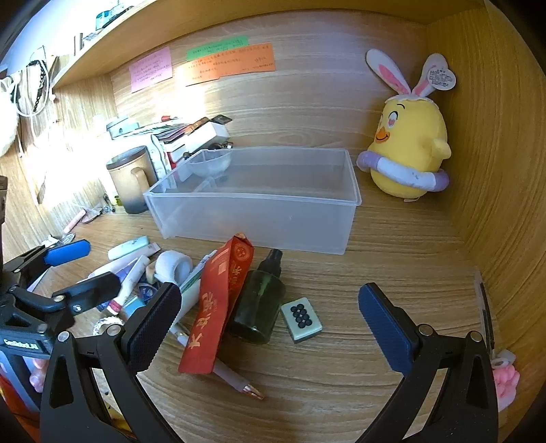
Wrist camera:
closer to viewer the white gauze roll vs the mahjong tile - The mahjong tile.
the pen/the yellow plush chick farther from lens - The yellow plush chick.
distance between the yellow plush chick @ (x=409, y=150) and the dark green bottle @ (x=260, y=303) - 27.2cm.
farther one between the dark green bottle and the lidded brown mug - The lidded brown mug.
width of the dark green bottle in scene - 3.4cm.
